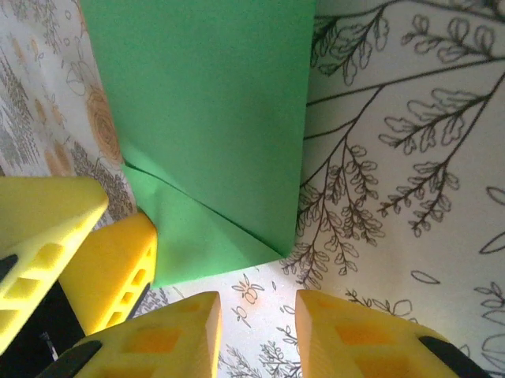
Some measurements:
**left or right for the green paper @ (206, 78)**
left

**vertical offset of the green paper @ (206, 78) from the tool axis in the gripper frame? [cm] Just the number. Positive means up.**
6.3

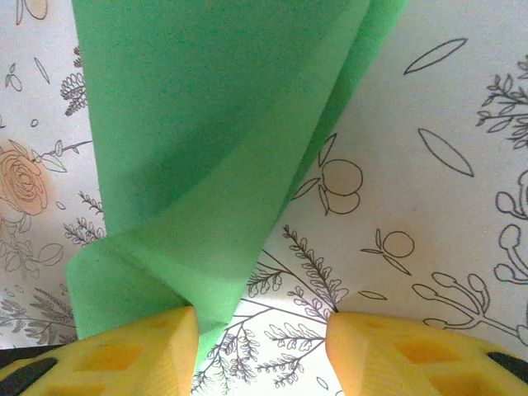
**left or right for the green paper @ (209, 91)**
left

**vertical offset of the green paper @ (209, 91) from the tool axis in the gripper frame? [cm] Just the number. Count up as positive.**
6.2

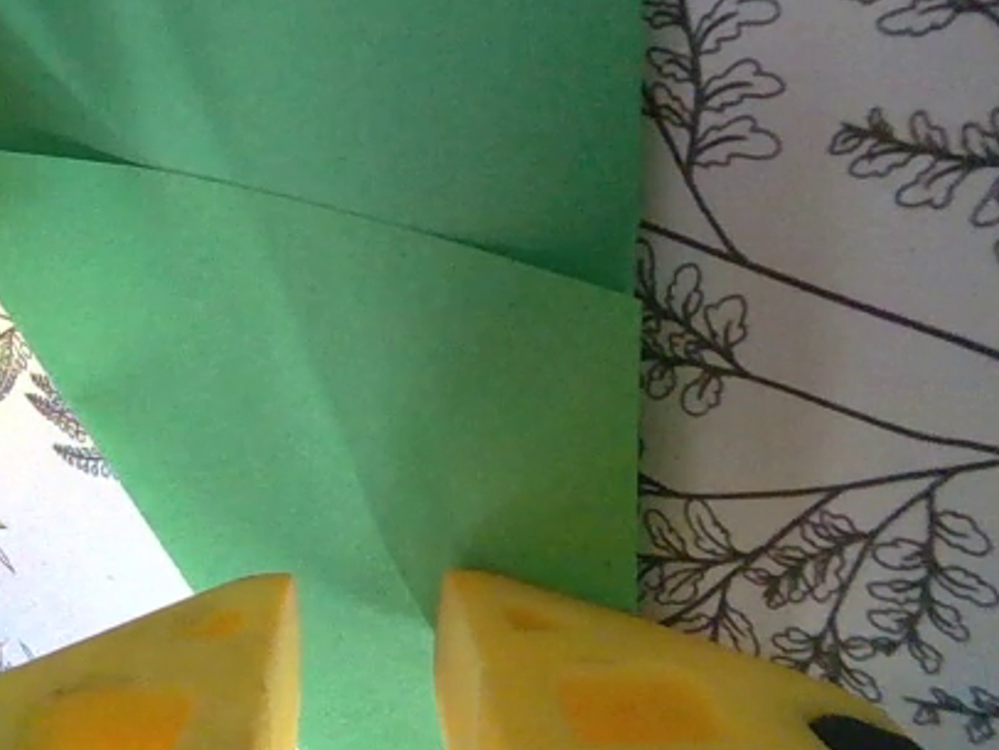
**vertical offset of the green paper @ (365, 406) from the tool axis in the gripper frame? [cm] Just the number. Use signs: + is up.**
2.0

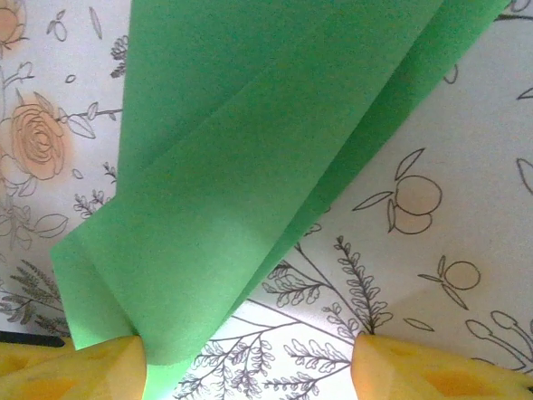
**vertical offset of the green paper @ (222, 185) from the tool axis in the gripper frame? [cm] Just the number. Use signs: + is up.**
4.3

